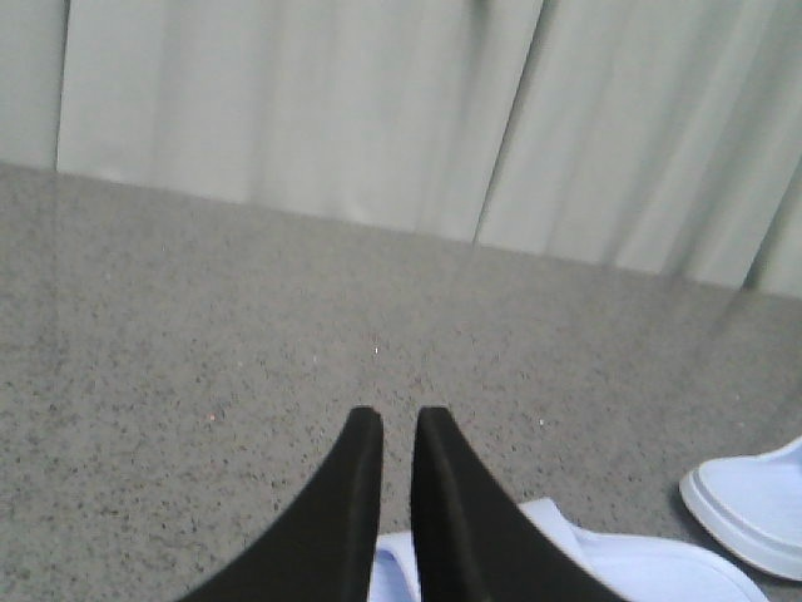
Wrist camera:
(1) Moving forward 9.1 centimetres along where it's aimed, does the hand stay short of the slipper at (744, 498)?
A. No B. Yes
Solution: B
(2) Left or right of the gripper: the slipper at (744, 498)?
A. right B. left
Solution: A
